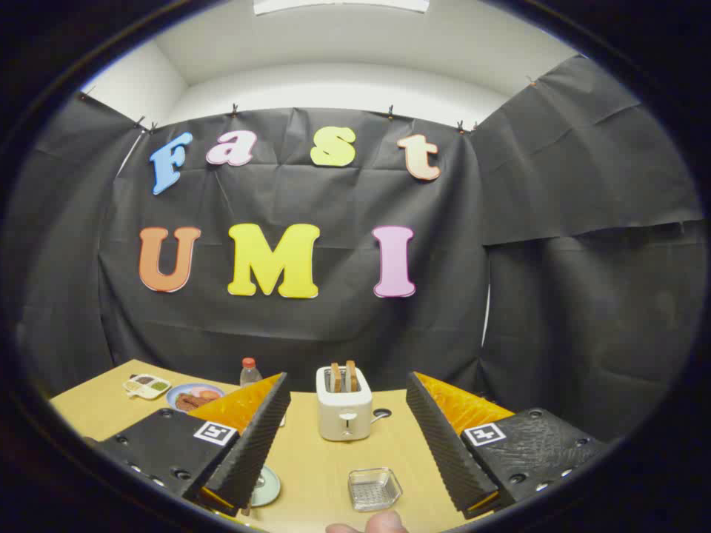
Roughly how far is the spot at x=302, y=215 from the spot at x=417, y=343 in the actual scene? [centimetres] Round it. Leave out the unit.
74
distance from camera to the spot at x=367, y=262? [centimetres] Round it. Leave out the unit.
90
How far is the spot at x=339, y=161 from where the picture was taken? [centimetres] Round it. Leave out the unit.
92
